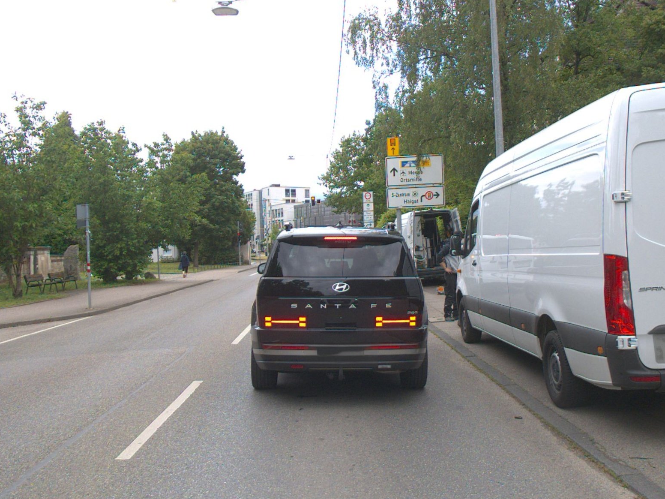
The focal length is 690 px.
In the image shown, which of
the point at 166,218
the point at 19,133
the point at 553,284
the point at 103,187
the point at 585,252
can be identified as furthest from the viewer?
the point at 166,218

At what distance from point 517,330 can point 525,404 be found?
1.32 m

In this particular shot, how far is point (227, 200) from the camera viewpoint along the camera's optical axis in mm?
59215

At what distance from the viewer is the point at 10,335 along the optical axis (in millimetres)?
15003

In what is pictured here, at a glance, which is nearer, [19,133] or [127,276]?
[19,133]

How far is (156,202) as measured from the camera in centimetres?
3334

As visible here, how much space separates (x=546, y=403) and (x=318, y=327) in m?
2.31

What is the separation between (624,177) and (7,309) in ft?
64.3

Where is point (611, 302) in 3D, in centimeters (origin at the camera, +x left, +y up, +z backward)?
(-212, -39, -523)

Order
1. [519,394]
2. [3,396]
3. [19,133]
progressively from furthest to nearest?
[19,133] → [3,396] → [519,394]

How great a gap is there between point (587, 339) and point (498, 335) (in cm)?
337

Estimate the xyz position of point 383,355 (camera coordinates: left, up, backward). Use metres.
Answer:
(-0.48, -0.96, -6.61)

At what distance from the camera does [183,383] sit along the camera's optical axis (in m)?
7.80

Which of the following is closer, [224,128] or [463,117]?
[463,117]

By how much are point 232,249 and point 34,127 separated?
51.5m

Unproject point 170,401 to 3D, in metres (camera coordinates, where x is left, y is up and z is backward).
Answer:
(1.61, -1.43, -6.89)

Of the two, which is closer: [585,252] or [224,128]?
[585,252]

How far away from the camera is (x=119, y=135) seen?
3297cm

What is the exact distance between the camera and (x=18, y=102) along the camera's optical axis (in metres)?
22.7

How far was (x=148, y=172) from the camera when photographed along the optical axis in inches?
1317

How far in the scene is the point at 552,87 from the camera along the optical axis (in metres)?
19.3

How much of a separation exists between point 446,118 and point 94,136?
1775 cm

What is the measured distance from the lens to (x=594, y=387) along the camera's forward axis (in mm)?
6164
